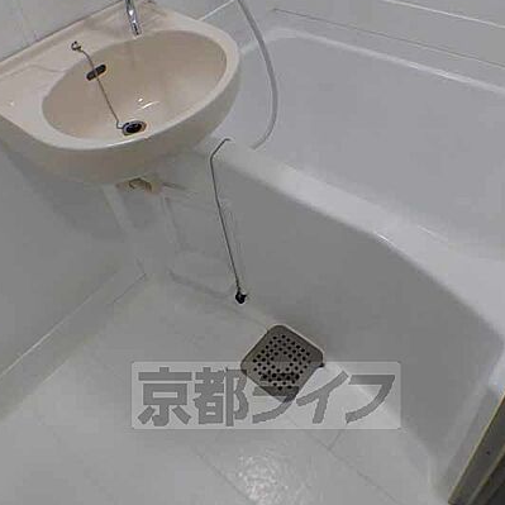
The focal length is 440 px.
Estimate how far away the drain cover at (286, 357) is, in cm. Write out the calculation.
Edge pixels: (305, 337), (260, 388)
Physical span ≈ 18.1 cm
Span in the image = √((305 − 260)² + (388 − 337)²) = 68 px
Distance from the camera = focal length × physical span ÷ span in the image = 440 × 18.1 ÷ 68 = 117.1 cm
